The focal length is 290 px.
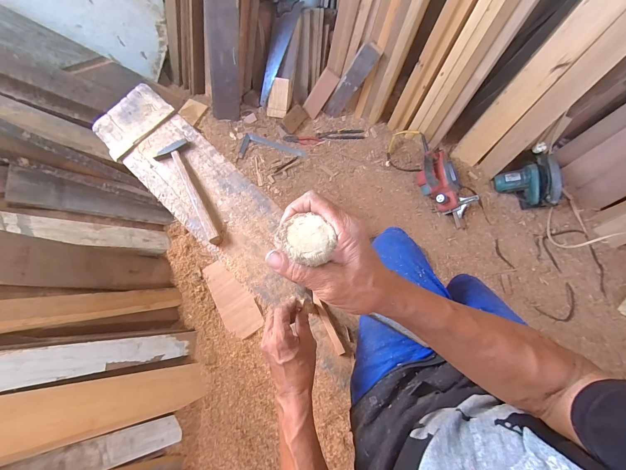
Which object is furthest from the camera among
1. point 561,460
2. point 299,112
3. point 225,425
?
point 299,112

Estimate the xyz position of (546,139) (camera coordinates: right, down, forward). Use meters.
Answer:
(0.940, -0.386, 1.176)

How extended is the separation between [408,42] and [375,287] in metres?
1.14

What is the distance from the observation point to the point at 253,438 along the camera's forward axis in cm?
84.8

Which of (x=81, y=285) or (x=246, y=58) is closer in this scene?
(x=81, y=285)

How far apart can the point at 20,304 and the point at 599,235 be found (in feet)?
6.21

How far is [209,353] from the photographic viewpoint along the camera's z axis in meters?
0.97

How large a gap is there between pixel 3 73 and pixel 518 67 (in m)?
1.69

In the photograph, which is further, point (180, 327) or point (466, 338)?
point (180, 327)

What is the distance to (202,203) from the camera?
668 mm

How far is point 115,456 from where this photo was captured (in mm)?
663

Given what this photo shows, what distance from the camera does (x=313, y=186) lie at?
131.4 cm

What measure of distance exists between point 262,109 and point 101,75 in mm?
615

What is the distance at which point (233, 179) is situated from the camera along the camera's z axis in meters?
0.70

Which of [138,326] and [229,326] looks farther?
[229,326]

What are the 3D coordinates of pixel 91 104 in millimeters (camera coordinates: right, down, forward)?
(-776, -455, 1020)

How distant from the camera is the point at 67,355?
0.63m

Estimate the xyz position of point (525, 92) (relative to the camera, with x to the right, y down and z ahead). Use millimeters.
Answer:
(734, -491, 1008)

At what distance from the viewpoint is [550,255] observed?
1181 millimetres

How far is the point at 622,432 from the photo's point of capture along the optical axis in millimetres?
216

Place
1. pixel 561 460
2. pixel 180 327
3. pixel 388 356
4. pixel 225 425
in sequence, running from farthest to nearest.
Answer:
pixel 180 327 → pixel 225 425 → pixel 388 356 → pixel 561 460

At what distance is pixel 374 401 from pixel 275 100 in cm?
126.1

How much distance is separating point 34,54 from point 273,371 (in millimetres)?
1273
